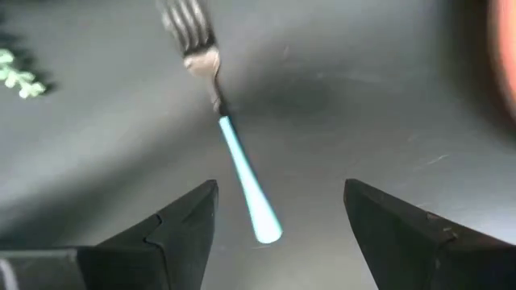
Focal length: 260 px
The blue-handled fork at <226, 128> is located 102 millimeters from the end effector's fingertips.
